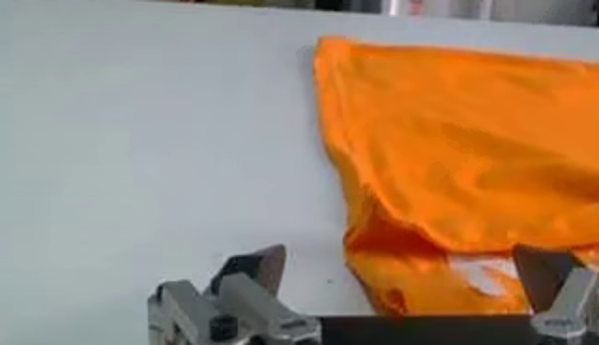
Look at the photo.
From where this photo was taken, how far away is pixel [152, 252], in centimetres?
27.5
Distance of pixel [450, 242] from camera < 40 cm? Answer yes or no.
Yes.
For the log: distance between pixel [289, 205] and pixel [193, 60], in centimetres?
21.2
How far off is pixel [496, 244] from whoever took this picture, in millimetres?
278
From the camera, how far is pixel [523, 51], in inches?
21.3
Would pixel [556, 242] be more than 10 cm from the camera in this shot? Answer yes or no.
Yes.
